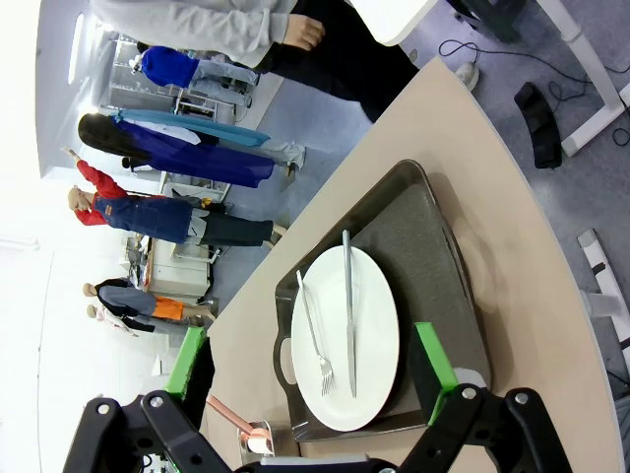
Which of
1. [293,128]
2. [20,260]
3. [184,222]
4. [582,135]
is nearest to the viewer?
[582,135]

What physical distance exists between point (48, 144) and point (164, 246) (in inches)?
80.83

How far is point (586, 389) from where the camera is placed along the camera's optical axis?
0.210 meters

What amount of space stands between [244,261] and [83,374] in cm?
278.3

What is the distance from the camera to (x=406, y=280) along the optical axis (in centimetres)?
40.5

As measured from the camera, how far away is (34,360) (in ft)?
11.137

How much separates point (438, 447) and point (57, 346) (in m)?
5.171

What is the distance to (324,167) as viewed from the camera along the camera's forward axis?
7.806ft

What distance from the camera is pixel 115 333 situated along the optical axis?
4.255 meters

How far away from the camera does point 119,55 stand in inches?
136.23

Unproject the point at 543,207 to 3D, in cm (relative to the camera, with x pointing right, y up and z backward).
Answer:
(79.3, 12.3, -105.6)

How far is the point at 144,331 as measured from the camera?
175.53 inches

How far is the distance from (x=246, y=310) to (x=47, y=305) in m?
4.703

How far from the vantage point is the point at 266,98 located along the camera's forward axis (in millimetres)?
3598

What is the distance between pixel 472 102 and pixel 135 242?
525.1 cm

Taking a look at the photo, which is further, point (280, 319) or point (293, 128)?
point (293, 128)

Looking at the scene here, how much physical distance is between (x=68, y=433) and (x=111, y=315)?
1.711m

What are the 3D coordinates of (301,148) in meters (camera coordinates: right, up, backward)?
(-0.108, 0.718, -2.632)

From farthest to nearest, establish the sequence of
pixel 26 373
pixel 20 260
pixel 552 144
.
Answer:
pixel 20 260
pixel 26 373
pixel 552 144

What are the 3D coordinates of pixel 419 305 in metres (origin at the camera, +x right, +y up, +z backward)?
(0.116, -0.071, -0.382)

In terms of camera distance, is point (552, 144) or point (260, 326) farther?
point (552, 144)

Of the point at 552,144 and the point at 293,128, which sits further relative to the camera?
the point at 293,128

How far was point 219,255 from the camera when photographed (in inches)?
173.61
